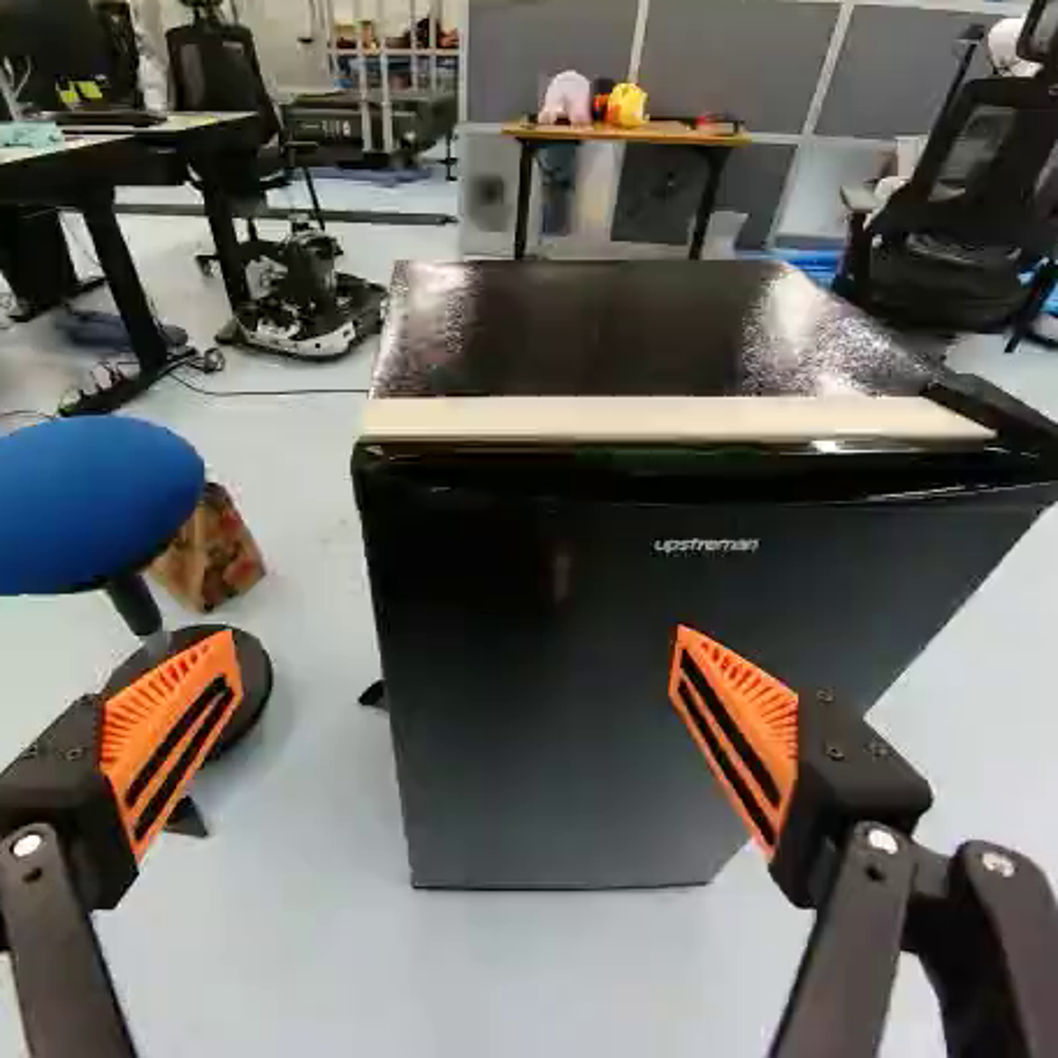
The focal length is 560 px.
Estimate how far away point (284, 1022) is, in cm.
72.3
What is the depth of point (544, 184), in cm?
284.1
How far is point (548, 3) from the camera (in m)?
2.354
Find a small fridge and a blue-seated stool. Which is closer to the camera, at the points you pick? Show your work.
Small fridge: at (616, 453), depth: about 33.7 cm
Blue-seated stool: at (63, 506), depth: about 68.4 cm
Comparison: 33.7 < 68.4
Closer to the camera: small fridge
